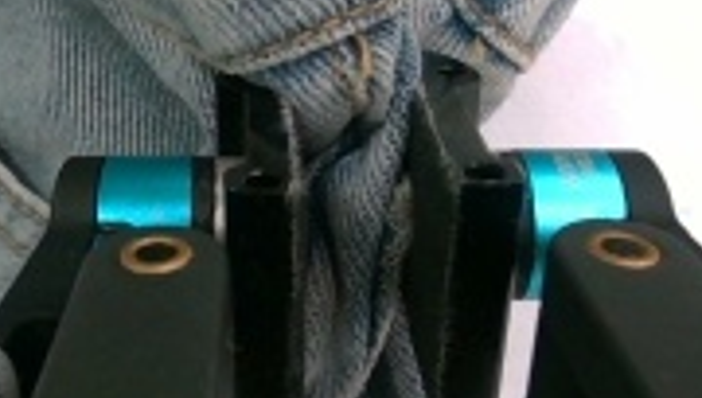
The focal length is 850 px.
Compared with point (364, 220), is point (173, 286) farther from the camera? no
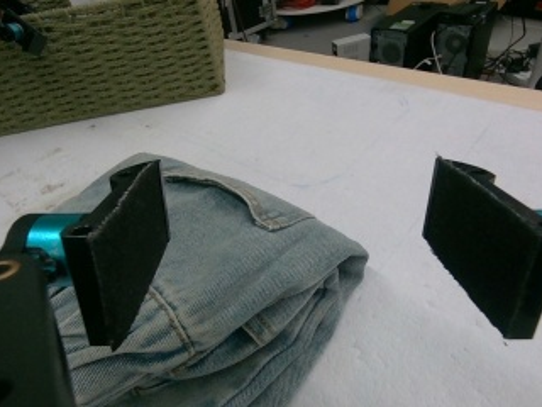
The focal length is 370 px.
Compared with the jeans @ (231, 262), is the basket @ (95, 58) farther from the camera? yes
